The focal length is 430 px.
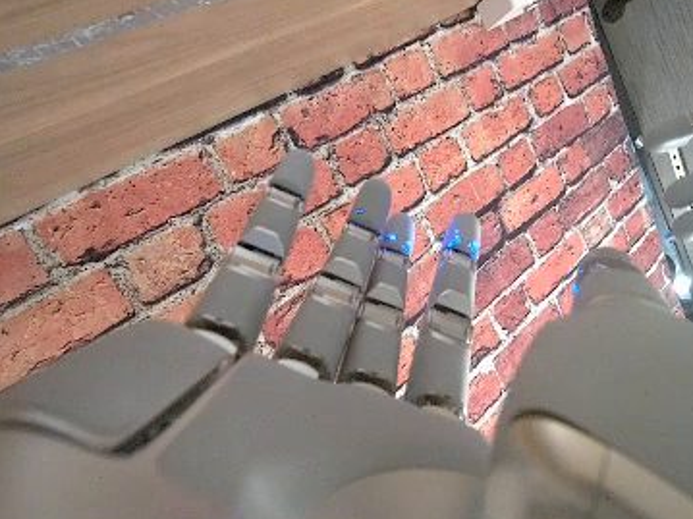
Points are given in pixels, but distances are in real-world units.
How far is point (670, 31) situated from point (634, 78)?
22.0 cm

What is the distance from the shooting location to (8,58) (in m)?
0.265

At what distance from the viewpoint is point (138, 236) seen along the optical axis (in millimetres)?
523

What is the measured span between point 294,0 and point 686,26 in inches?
75.76

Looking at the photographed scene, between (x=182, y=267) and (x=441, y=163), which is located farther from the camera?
(x=441, y=163)

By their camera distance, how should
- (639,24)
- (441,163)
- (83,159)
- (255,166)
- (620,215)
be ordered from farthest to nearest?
(639,24)
(620,215)
(441,163)
(255,166)
(83,159)

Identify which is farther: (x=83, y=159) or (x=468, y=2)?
(x=468, y=2)

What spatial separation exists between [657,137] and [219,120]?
18.46 inches

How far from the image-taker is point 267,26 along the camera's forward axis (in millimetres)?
396

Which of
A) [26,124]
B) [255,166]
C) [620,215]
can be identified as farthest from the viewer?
[620,215]

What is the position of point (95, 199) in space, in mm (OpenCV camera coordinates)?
(-267, -58, 514)

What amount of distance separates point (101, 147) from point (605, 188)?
88.4 centimetres

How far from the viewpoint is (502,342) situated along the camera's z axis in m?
0.712

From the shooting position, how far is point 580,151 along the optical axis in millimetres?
833

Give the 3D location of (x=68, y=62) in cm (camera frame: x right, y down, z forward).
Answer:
(-16.7, -11.1, 29.6)

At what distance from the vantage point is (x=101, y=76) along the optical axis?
331 mm

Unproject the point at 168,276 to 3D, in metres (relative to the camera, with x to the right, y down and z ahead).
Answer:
(-0.200, 0.020, 0.529)

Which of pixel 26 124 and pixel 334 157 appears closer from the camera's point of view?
pixel 26 124

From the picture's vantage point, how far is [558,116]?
0.819 m

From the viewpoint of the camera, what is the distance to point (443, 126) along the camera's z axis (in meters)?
0.699

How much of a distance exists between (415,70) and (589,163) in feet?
1.422

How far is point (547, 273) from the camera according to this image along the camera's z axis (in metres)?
0.765

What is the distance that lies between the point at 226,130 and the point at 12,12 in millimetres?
340
